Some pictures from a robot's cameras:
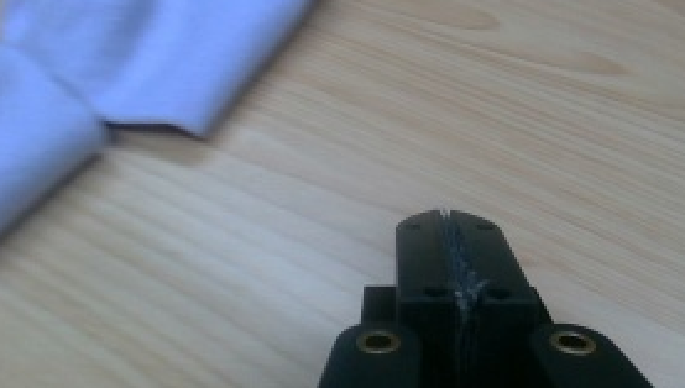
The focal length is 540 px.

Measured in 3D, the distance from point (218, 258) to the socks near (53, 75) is 78 mm.
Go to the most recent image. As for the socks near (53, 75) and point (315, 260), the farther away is the socks near (53, 75).
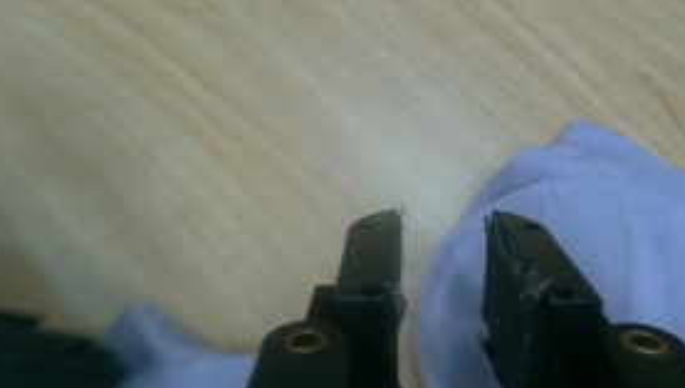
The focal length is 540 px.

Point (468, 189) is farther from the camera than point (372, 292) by 76 mm.
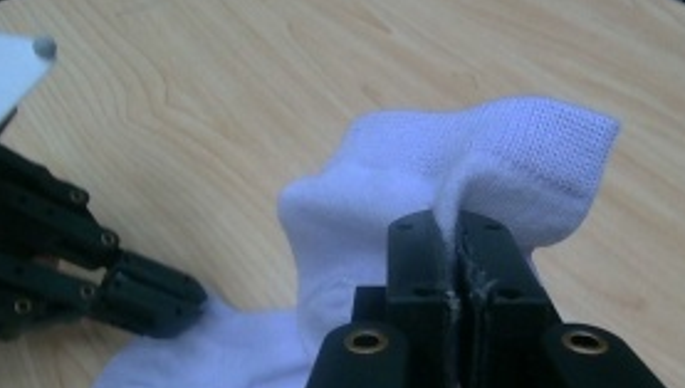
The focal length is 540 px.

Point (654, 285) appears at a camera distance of 251 mm.
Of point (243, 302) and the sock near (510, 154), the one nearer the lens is the sock near (510, 154).
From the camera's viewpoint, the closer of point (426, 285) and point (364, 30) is point (426, 285).
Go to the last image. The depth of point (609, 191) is 290 mm.
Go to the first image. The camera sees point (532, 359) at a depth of 67 mm.
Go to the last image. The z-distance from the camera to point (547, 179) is 103 mm.
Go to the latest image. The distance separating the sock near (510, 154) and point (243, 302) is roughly 189 mm.
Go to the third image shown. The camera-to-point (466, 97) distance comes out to 348 mm.
